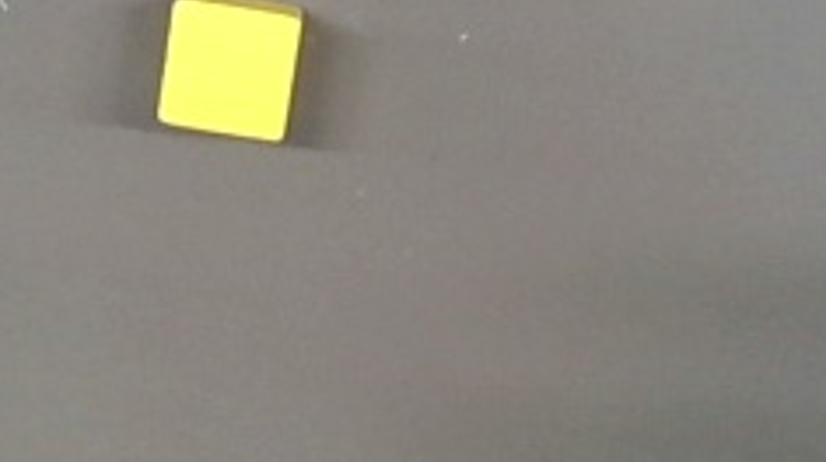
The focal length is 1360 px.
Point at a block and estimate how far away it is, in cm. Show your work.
Location: (232, 68)
Opposite edges: (163, 55), (297, 77)
Size in the image = sqrt((297 - 163)**2 + (77 - 55)**2) = 136 px
Real size ~ 5.2 cm
Distance from the camera = focal length * real size / size in the image = 1360 * 5.2 / 136 = 52.0 cm
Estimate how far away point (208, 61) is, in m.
0.519
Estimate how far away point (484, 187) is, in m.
0.575
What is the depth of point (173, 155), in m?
0.574
